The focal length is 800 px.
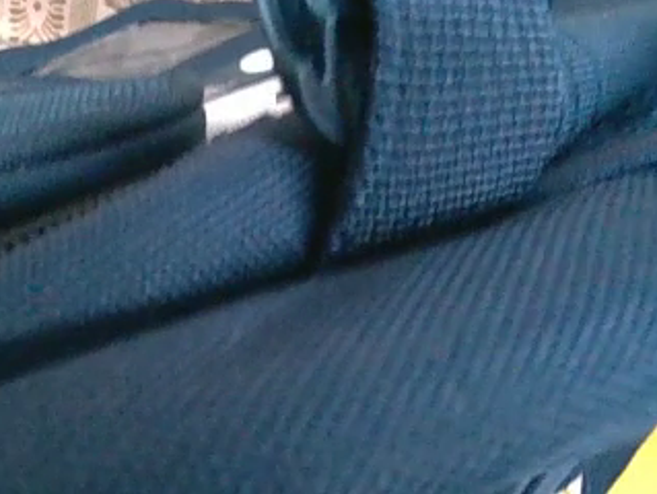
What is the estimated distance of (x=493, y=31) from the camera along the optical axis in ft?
0.243

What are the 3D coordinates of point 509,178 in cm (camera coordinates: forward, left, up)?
(7.8, -1.7, 0.6)

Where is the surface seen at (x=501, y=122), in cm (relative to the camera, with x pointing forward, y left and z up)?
(7.6, -1.5, 1.1)

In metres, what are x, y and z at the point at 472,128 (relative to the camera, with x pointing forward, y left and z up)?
(0.074, -0.013, 0.011)

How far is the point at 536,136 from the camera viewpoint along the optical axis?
0.255 ft

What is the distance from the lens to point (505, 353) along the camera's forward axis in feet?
0.212

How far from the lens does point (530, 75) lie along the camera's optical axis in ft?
0.250

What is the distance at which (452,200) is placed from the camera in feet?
0.249

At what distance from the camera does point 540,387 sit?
0.065 meters

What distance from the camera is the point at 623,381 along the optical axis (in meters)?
0.067

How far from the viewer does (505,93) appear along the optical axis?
7.5 centimetres

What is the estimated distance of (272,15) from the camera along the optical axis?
0.073 m
